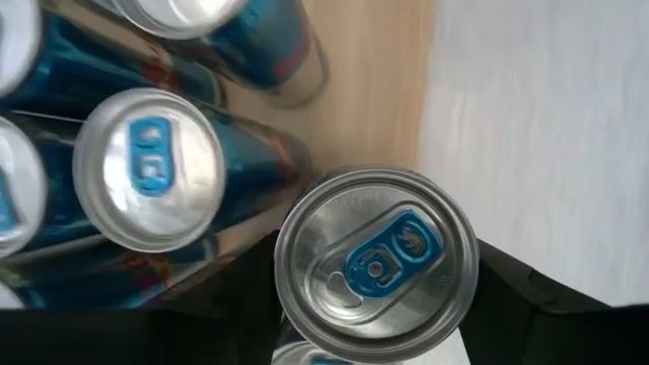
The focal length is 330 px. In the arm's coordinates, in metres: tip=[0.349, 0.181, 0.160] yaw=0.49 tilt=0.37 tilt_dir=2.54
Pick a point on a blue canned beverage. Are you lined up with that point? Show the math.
Blue canned beverage: at (376, 258)
Spot straight below the gripper: (357, 243)
Error right in the image: about 0.007 m
Error up in the image: about 0.001 m
Image right, in the arm's axes = (cos(yaw), sin(yaw)) = (cos(0.49), sin(0.49)) = (0.882, 0.471)
Image up, in the arm's axes = (-sin(yaw), cos(yaw)) = (-0.471, 0.882)
Move = error right * image right + error up * image up = 0.007 * (0.882, 0.471) + 0.001 * (-0.471, 0.882) = (0.006, 0.004) m
New position = tip + move = (0.349, 0.181) + (0.006, 0.004) = (0.355, 0.185) m
Length of the move = sqrt(0.006^2 + 0.004^2) = 0.007 m
Lined up (within 0.02 m)? 0.007 < 0.02, so yes
